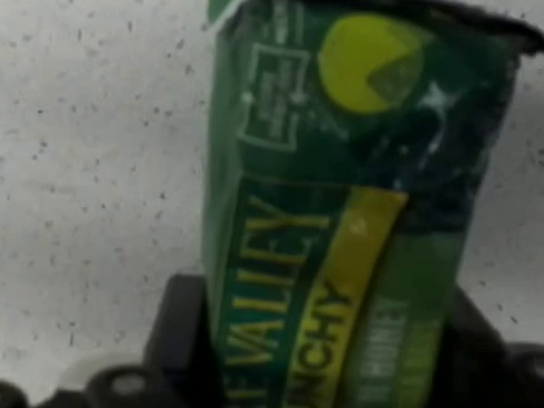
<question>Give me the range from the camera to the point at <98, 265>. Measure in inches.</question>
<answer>13.5 in</answer>
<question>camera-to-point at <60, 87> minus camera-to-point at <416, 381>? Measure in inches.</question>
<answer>6.6 in</answer>
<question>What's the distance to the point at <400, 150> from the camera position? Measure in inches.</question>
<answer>5.2 in</answer>
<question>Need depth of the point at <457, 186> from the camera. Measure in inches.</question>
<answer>5.3 in</answer>
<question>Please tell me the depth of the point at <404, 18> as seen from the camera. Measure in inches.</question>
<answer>5.0 in</answer>
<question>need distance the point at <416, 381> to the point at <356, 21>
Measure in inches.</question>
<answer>2.2 in</answer>
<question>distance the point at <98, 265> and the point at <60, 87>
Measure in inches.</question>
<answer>2.7 in</answer>
